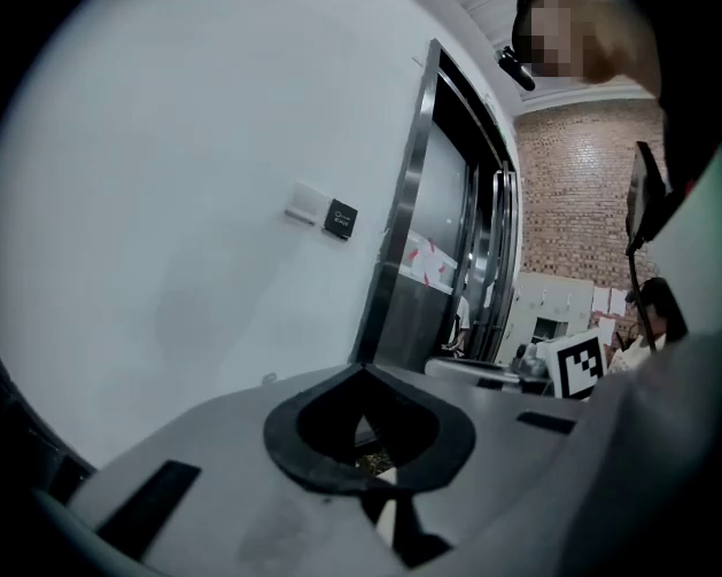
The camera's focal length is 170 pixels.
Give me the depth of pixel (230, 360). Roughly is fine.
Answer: About 36 cm.
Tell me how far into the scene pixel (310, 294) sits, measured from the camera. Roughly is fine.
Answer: About 46 cm.
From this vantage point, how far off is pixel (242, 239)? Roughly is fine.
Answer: About 34 cm.
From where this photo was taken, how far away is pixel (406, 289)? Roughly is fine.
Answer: About 91 cm.
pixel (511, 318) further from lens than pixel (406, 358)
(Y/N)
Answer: Y.
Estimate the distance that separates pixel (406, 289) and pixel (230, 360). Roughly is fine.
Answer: About 82 cm.
